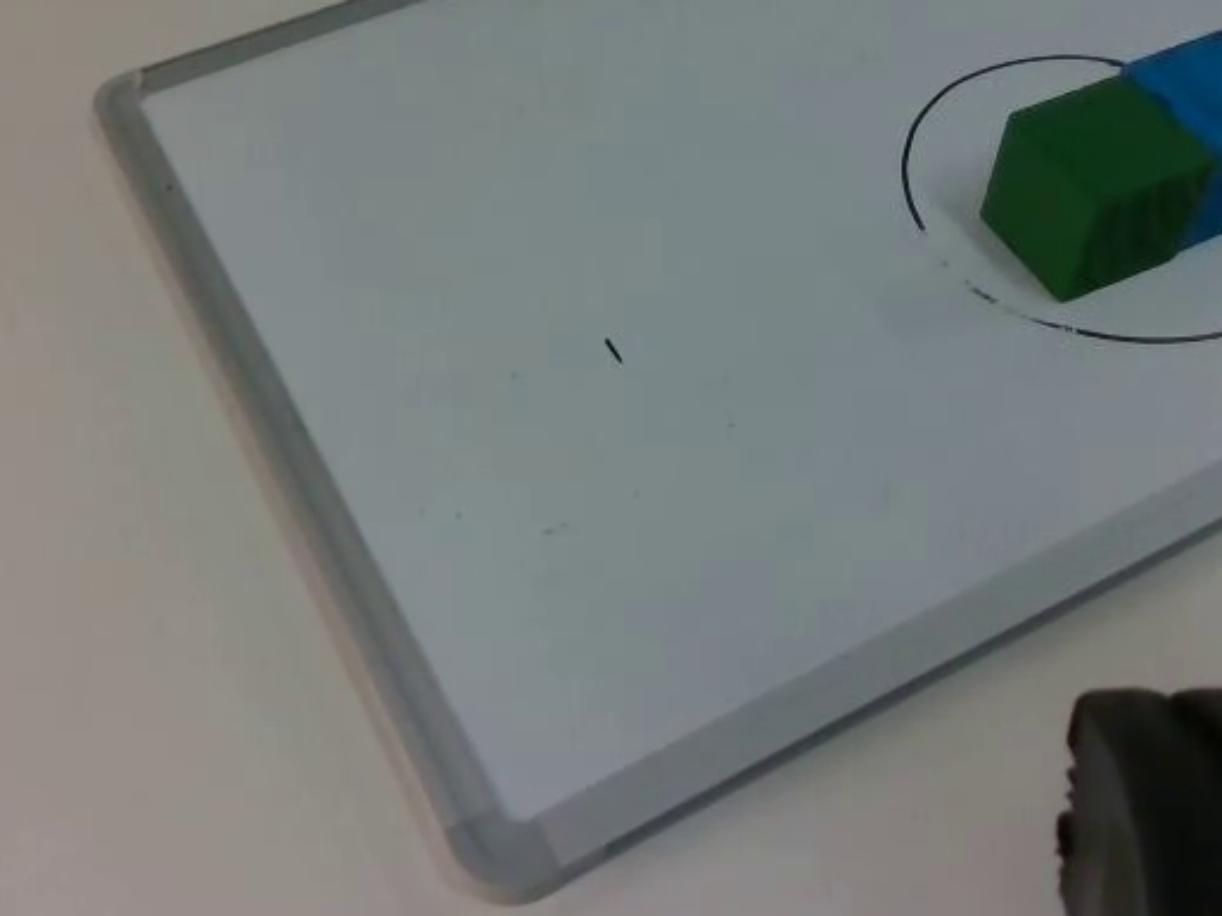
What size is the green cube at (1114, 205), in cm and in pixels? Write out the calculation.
Actual size ≈ 7.6 cm
Edge pixels: (1020, 112), (1168, 259)
Size in the image = sqrt((1168 - 1020)^2 + (259 - 112)^2) = 209 px
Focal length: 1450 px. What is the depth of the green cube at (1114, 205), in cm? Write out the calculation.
Depth = focal length * actual size / size in the image = 1450 * 7.6 / 209 = 52.7 cm
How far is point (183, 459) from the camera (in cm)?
48.9
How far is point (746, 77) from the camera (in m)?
0.605
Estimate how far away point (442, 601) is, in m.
0.446
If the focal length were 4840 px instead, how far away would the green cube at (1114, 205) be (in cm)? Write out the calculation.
Depth = focal length * actual size / size in the image = 4840 * 7.6 / 209 = 176.0 cm
